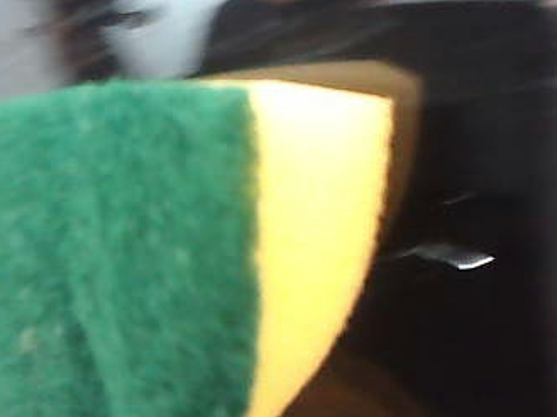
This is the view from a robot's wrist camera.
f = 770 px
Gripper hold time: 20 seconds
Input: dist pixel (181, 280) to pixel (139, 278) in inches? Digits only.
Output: 0.2
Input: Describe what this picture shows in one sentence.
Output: A green and yellow scouring sponge is seen close up against a dark, shiny background.
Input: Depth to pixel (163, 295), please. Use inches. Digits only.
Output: 3.3
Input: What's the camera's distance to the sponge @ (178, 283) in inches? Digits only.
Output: 3.3
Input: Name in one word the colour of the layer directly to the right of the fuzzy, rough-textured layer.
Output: Yellow
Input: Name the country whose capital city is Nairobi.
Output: Kenya
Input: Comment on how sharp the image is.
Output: Blurry and soft
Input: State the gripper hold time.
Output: 20 seconds
